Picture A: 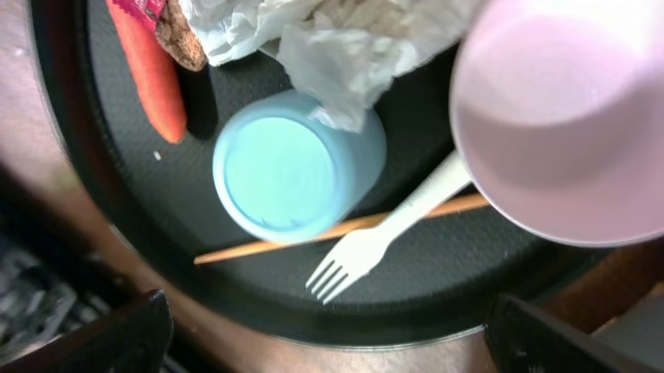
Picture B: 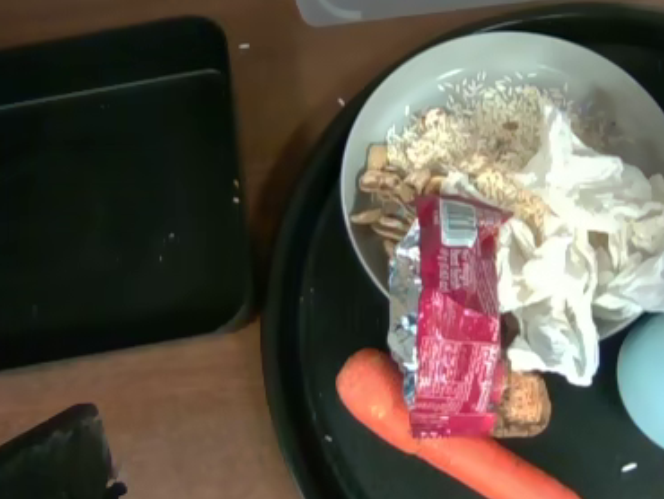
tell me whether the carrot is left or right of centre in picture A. Left
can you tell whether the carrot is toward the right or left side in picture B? Right
